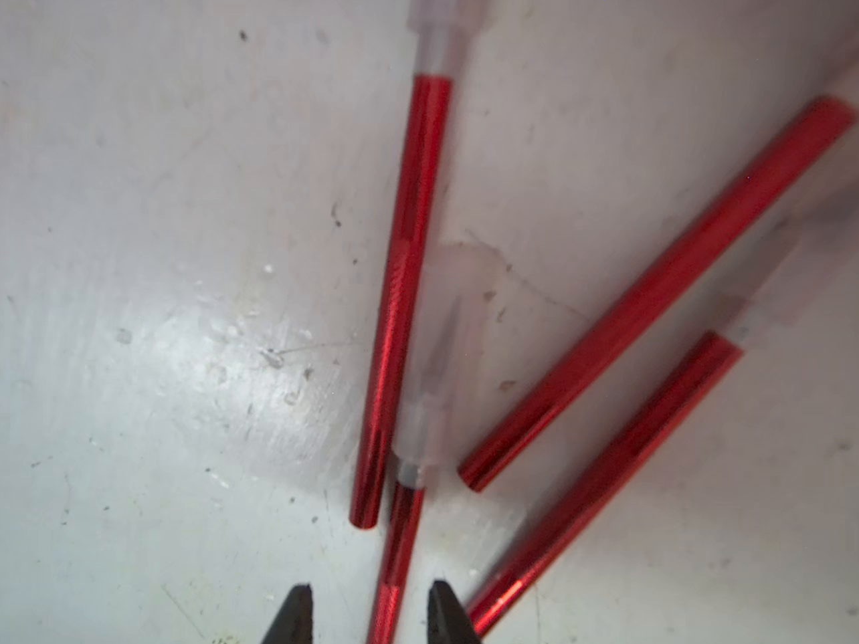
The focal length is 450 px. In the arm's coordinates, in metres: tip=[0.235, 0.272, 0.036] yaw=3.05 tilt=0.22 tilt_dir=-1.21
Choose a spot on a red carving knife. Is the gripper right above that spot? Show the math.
Red carving knife: pixel (390, 612)
Going straight down, the gripper lands at: (385, 533)
Gap right in the image ≈ 0.002 m
Gap up in the image ≈ -0.025 m
Image right, in the arm's axes = (cos(yaw), sin(yaw)) = (cos(3.05), sin(3.05)) = (-0.996, 0.091)
Image up, in the arm's axes = (-sin(yaw), cos(yaw)) = (-0.091, -0.996)
Move = gap right × image right + gap up × image up = 0.002 × (-0.996, 0.091) + (-0.025) × (-0.091, -0.996) = (0.000, 0.025) m
Goal = tip + move = (0.235, 0.272) + (0.000, 0.025) = (0.235, 0.297) m
Length of the move = √(0.000² + 0.025²) = 0.025 m
Lined up (within 0.02 m)? 0.025 ≥ 0.02, so no
